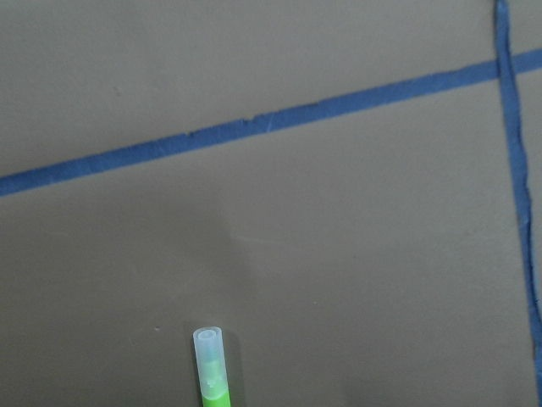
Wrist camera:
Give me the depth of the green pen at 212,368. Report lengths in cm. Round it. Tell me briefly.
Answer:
Looks like 23 centimetres.
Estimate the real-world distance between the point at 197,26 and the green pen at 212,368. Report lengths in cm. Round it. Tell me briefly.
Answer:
Estimated: 19 centimetres.
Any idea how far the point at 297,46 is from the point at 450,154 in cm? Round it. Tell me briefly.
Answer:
It comes to 10 centimetres.
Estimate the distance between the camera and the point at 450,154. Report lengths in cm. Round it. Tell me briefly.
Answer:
Somewhere near 21 centimetres.
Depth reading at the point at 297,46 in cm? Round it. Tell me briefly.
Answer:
Looks like 20 centimetres.
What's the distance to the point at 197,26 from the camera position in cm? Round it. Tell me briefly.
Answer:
I'd estimate 20 centimetres.
